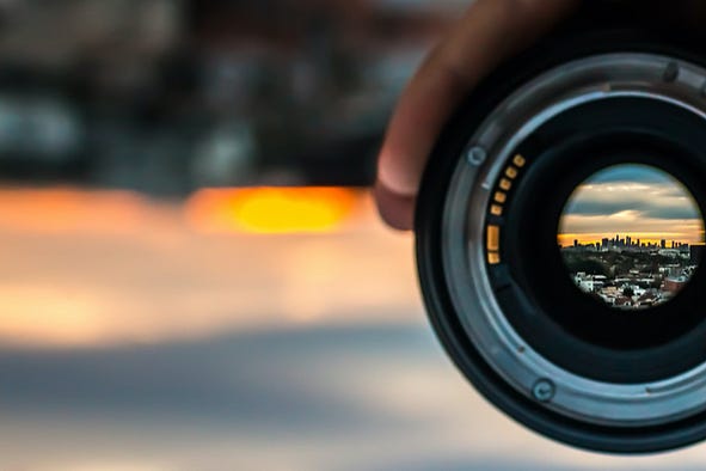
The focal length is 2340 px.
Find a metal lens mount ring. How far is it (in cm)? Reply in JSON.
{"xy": [671, 93], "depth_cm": 40.4}
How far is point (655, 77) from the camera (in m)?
0.402
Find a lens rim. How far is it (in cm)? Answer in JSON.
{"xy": [674, 422], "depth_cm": 40.8}
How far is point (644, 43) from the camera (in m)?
0.398
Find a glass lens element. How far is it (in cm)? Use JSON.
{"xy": [631, 237], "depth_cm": 41.1}
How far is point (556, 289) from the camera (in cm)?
41.6
